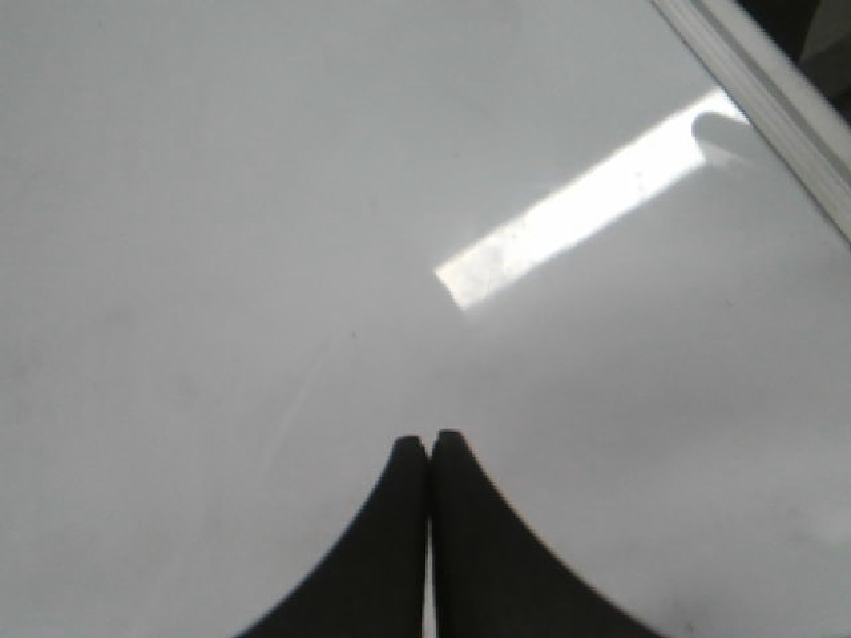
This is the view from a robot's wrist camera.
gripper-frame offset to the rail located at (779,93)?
Right 12.3 centimetres, up 6.0 centimetres and forward 14.0 centimetres.
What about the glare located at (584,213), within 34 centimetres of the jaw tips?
Yes.
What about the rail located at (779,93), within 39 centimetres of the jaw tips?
Yes.
